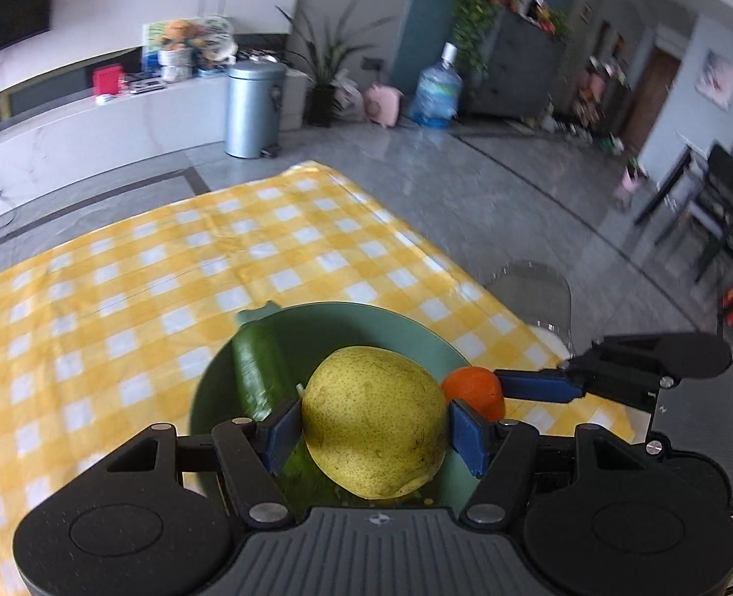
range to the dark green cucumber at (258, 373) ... 21.9 cm.
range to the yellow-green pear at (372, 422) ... 12.7 cm.
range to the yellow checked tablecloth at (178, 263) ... 38.4 cm.
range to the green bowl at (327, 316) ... 27.7 cm.
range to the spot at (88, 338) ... 29.1 cm.
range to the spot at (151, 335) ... 31.3 cm.
